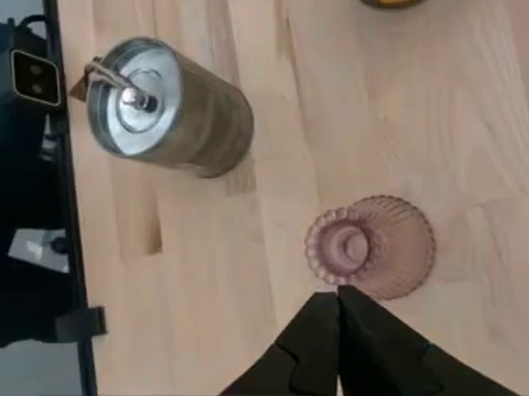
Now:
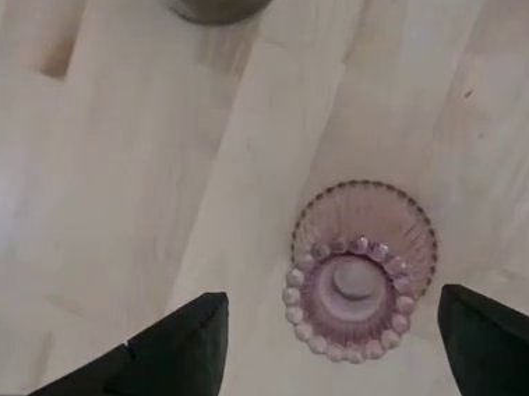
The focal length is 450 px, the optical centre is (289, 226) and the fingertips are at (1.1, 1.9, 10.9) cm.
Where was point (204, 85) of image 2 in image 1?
[238, 207]
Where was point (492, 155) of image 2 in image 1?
[421, 142]
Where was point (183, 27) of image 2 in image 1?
[212, 182]
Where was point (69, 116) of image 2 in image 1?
[173, 270]
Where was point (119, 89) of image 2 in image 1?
[194, 238]
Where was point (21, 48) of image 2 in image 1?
[133, 246]
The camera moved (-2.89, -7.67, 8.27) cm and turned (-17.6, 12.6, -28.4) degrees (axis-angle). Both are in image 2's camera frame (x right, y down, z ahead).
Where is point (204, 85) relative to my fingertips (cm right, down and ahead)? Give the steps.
Same point in image 1: (238, 207)
Lens distortion: small
Corrected for the turn = (238, 207) rotated by (17.6, -12.6, 28.4) degrees = (184, 11)
Disparity in y = 11 − 85 = -74 px
Pixels from centre = 11 − 226 = -215 px
Depth = (focal length × move down − pixels from centre × move ahead) / disparity = (450 × (-7.67) − (-215) × 8.27) / (-74) = (-3451.5 − (-1778.05)) / (-74) = -1673.45 / (-74) = 22.6 cm
Right of the camera = (x − centre x) × depth / focal length = (204 − 289) × 22.6 / 450 = -4.3 cm
Down from the camera = (y − centre y) × depth / focal length = (85 − 226) × 22.6 / 450 = -7.1 cm
Offset = (right, down, depth) − fingertips = (-4.3, -7.1, 22.6) − (1.1, 1.9, 10.9) = (-5.4, -9.0, 11.7) cm
Would closing now pinch that exact spot? no
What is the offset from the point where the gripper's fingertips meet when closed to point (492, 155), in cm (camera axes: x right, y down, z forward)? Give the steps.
Same point in image 1: (421, 142)
Lens distortion: small
Corrected for the turn = (421, 142) rotated by (17.6, -12.6, 28.4) degrees = (387, 54)
Disparity in x = 387 − 492 = -105 px
Pixels from centre = 387 − 289 = 98 px
Depth = (focal length × move right − pixels from centre × move ahead) / disparity = (450 × (-2.89) − 98 × 8.27) / (-105) = (-1300.5 − 810.46) / (-105) = -2110.96 / (-105) = 20.1 cm
Right of the camera = (x − centre x) × depth / focal length = (492 − 289) × 20.1 / 450 = 9.1 cm
Down from the camera = (y − centre y) × depth / focal length = (155 − 226) × 20.1 / 450 = -3.2 cm
Offset = (right, down, depth) − fingertips = (9.1, -3.2, 20.1) − (1.1, 1.9, 10.9) = (8.0, -5.1, 9.2) cm
Would closing now pinch that exact spot? no
